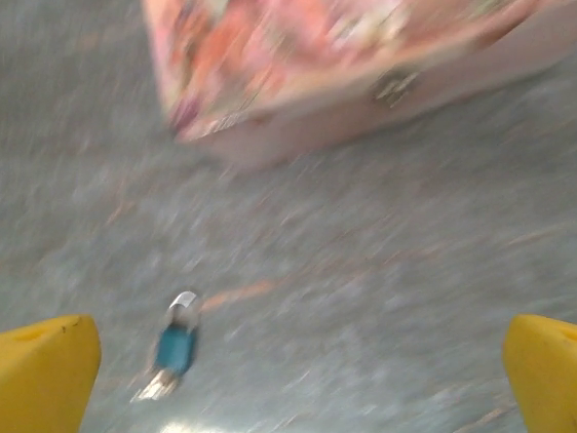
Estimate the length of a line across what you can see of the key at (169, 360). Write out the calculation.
Real size ~ 7.5 cm
Endpoints: (155, 399), (195, 295)
Size in pixels = sqrt((195 - 155)**2 + (399 - 295)**2) = 111 px
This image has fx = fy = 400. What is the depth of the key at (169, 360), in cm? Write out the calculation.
Depth = focal length * real size / size in pixels = 400 * 7.5 / 111 = 27.0 cm
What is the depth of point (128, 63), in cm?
34.2
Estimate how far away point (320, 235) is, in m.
0.272
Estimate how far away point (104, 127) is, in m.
0.333
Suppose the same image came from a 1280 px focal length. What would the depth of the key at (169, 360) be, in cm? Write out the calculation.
Depth = focal length * real size / size in pixels = 1280 * 7.5 / 111 = 86.5 cm
